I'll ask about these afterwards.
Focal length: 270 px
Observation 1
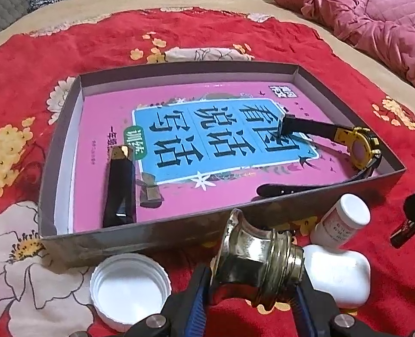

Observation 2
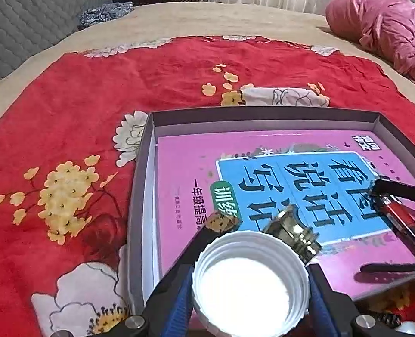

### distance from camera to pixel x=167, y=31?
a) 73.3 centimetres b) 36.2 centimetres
a

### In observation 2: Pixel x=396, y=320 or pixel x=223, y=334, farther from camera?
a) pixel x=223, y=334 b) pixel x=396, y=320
b

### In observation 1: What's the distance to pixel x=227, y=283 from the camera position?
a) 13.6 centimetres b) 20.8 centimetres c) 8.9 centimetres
c

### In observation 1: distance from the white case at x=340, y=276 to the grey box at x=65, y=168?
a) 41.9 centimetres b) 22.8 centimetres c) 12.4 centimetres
b

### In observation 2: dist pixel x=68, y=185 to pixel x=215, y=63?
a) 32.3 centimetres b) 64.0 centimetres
a

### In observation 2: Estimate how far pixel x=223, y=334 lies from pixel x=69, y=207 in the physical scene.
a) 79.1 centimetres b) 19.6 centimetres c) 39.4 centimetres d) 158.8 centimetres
b

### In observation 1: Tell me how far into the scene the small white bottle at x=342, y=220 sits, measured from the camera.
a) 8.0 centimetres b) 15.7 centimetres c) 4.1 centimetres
b

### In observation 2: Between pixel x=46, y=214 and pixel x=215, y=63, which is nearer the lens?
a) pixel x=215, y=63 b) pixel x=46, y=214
b

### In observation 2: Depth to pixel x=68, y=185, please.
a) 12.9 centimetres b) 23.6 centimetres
b

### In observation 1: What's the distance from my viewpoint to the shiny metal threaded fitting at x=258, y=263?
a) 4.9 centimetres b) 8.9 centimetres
b

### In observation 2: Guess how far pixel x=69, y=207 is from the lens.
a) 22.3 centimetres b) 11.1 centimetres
a

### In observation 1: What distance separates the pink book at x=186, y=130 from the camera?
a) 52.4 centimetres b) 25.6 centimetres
b

